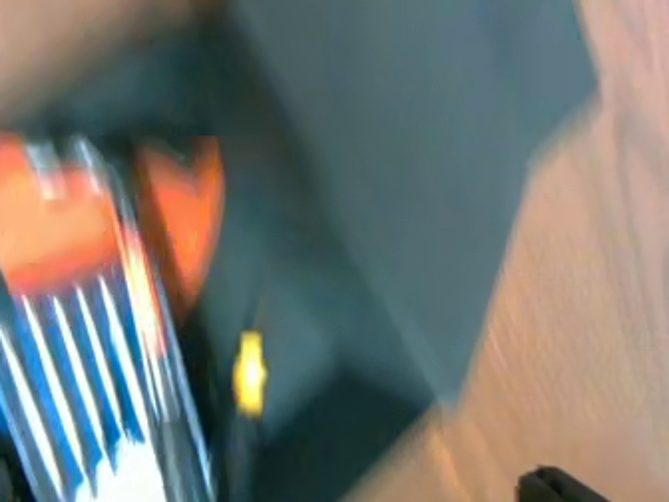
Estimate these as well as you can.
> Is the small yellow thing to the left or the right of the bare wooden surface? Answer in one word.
Left
> Tell me the distance between the camera and the point at (126, 445). [mm] Digits only.
258
> Give me the depth of the point @ (84, 433). [mm] Digits only.
245
> Is the point at (403, 301) less than 500 mm from the camera? Answer yes or no.
Yes
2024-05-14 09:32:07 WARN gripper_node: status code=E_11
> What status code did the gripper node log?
E_11
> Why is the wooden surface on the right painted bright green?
It isn't green; it's brown.
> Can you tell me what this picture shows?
A blurry close-up of a dark grey container or case on a brown wooden surface, with orange objects, a shiny clear item with blue and white stripes, and a small yellow piece at the left.
> Range to the point at (612, 431) in mm? Digits only.
528
